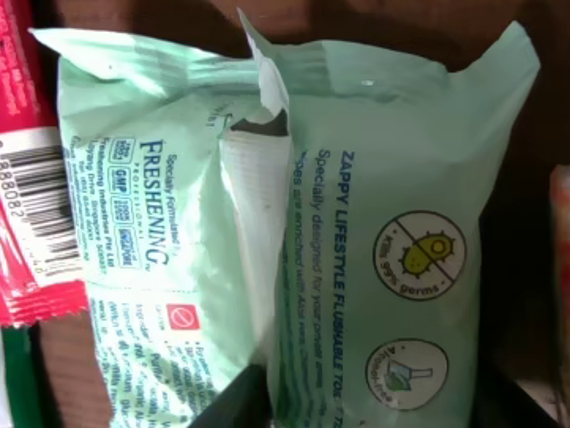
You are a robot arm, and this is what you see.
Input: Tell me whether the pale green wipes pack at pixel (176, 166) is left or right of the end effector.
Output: left
